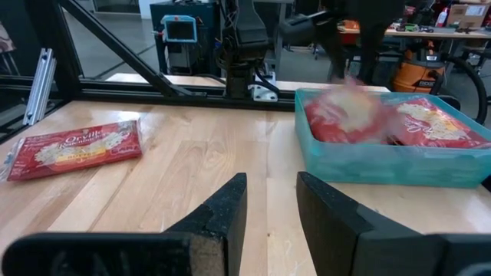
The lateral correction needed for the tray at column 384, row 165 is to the right.
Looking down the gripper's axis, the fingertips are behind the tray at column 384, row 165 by 18.7 centimeters.
